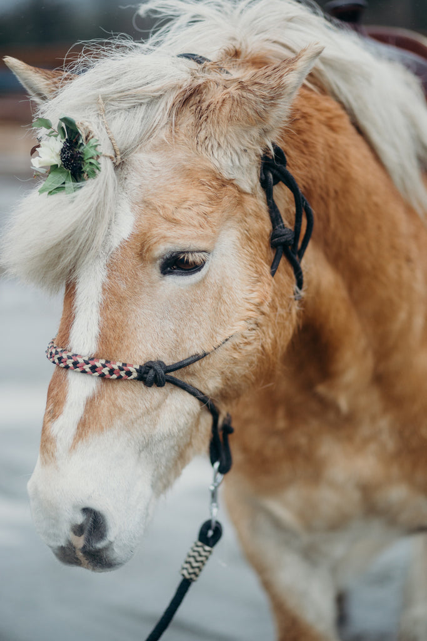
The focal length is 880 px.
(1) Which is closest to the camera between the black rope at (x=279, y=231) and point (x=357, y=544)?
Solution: The black rope at (x=279, y=231) is closer.
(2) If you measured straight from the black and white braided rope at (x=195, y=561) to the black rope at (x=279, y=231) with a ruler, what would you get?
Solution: They're about 14.7 in apart.
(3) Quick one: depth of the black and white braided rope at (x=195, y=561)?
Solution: Depth: 37.9 in.
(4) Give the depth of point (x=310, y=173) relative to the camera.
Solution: Estimated at 36.3 in.
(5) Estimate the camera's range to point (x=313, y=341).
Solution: It's about 39.0 in away.
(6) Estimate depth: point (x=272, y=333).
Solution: Its depth is about 34.5 in.
